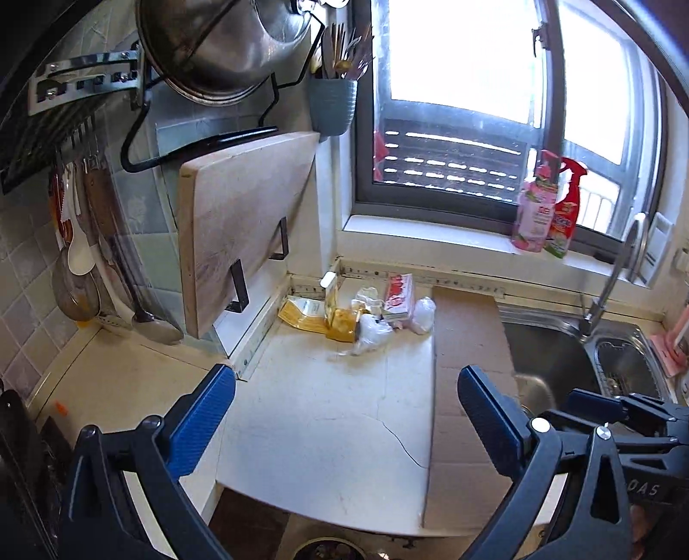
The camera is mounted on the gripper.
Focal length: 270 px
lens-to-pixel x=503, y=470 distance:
6.1 cm.
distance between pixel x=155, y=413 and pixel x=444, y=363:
53.2 cm.
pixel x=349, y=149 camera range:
59.7 cm.
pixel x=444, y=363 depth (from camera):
43.7 cm.
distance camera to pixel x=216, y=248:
25.7 cm.
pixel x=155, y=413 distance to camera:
35.3 cm.
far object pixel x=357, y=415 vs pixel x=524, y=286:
Pixel x=524, y=286.
